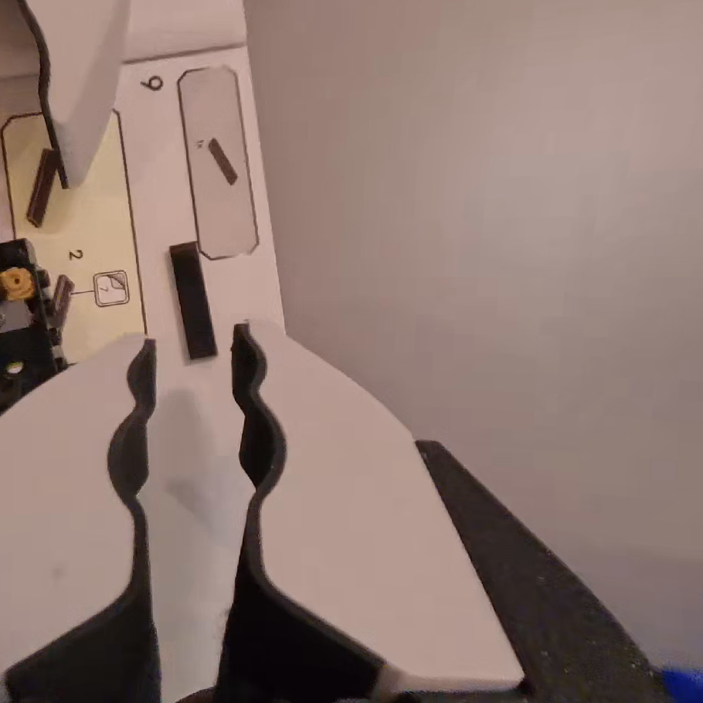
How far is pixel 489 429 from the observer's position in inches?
7.33

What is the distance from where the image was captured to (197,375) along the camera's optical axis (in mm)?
169

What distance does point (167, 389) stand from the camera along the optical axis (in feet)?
0.548

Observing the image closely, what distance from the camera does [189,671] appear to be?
16.1 cm

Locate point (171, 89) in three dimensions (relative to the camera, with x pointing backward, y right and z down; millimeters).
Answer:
(-176, -54, -76)

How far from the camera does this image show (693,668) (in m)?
0.190

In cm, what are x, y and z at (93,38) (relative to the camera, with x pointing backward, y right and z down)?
(-13.1, -5.8, -6.9)

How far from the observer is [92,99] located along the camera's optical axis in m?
0.138

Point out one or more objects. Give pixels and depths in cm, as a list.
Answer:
- loose black brick (194, 300): 16.8 cm
- pale table (585, 123): 20.1 cm
- instruction booklet (184, 3): 18.0 cm

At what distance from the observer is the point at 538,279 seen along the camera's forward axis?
194mm

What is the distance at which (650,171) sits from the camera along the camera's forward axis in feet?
0.667
